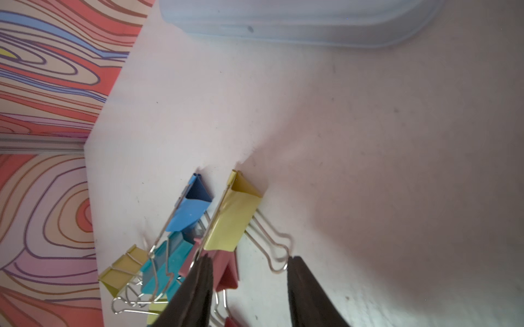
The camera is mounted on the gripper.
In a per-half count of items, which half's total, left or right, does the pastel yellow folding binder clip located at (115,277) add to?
Left.
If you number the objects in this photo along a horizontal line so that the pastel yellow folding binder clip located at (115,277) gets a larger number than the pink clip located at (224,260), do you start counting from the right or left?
Right.
